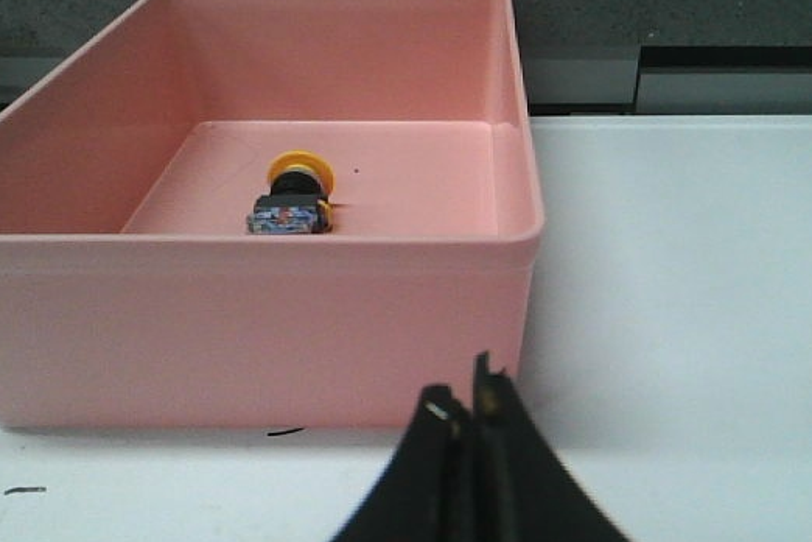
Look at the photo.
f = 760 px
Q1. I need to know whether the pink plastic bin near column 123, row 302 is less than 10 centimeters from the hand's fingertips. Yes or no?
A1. no

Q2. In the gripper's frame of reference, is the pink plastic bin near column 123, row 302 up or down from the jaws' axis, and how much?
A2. down: 5.1 centimeters

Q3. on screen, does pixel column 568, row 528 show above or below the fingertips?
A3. below

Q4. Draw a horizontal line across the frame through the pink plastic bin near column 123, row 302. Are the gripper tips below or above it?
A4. below

